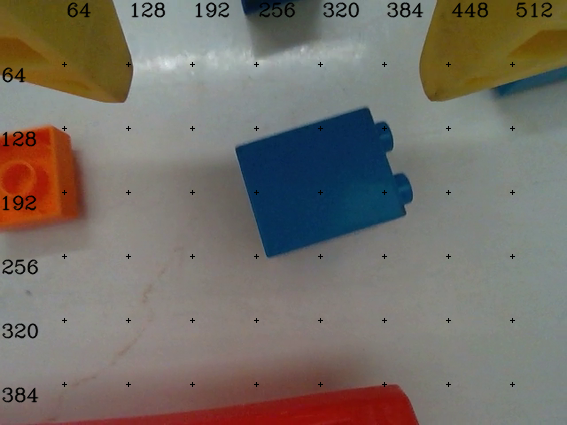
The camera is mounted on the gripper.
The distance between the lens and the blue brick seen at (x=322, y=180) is 9cm.
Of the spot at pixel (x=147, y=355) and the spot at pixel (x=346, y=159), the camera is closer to the spot at pixel (x=346, y=159).
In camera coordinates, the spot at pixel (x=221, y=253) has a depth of 12cm.
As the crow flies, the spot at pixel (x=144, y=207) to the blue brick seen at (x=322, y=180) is 7cm.
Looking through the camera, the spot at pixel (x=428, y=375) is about 11cm away.
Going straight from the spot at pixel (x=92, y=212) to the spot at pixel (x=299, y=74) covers 9cm.
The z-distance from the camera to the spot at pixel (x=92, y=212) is 13cm.
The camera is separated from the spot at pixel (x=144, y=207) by 13cm.
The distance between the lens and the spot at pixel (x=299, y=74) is 13cm.
